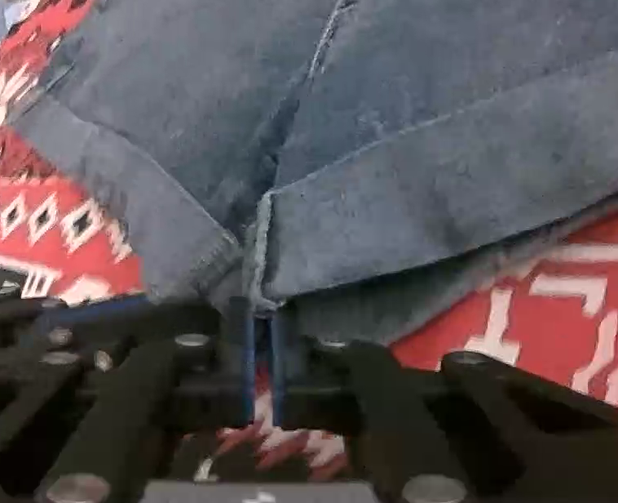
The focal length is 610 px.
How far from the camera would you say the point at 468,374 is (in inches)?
3.36

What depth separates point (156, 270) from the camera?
0.750 feet

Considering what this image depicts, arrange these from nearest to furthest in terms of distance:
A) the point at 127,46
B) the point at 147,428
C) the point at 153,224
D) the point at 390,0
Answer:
the point at 147,428
the point at 390,0
the point at 153,224
the point at 127,46

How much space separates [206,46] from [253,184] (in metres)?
0.10

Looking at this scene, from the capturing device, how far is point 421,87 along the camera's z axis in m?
0.20

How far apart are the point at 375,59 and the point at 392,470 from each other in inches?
7.05

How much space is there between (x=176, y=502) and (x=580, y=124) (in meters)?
0.15

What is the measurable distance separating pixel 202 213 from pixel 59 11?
36.4 centimetres

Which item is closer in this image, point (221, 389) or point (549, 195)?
point (221, 389)

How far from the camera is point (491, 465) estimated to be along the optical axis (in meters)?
0.07

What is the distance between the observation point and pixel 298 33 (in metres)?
0.25

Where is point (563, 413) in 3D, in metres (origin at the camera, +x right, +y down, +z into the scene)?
(0.034, 0.022, 0.073)

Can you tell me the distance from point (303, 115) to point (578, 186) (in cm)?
11.0

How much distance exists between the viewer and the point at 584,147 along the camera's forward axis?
15.3cm

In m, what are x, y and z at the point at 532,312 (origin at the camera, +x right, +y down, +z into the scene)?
(0.060, 0.018, 0.156)

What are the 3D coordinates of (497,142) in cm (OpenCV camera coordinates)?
(5.5, -3.0, 16.7)

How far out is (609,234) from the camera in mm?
151

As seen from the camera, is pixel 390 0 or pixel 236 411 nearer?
pixel 236 411

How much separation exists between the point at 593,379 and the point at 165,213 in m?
0.17

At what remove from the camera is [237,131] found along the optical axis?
0.24 meters

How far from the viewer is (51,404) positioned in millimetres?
73

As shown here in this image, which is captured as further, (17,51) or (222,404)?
(17,51)

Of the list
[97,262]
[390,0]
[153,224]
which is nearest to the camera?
[390,0]
